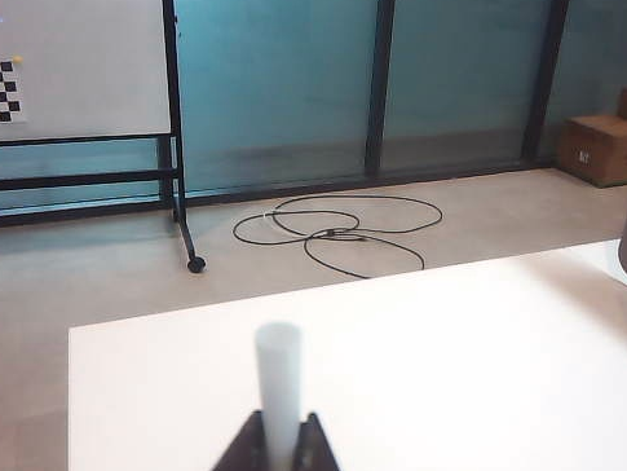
how far away is the straw @ (279, 377) from the camera in this shot
Report lengths in metres. Answer: 0.09 m
Along the viewing direction, how far away is the surface at (334, 80) in metres? Answer: 2.74 m
Report the point-to-point distance between the surface at (65, 161) and the straw @ (279, 377). Report lengths in metres. Answer: 2.45 m
What's the as-the-crow-flies distance from the surface at (577, 110) to the surface at (550, 30) in metres? Answer: 0.52 m
Has the surface at (577, 110) got more than 8 m of space between it and the camera? Answer: no
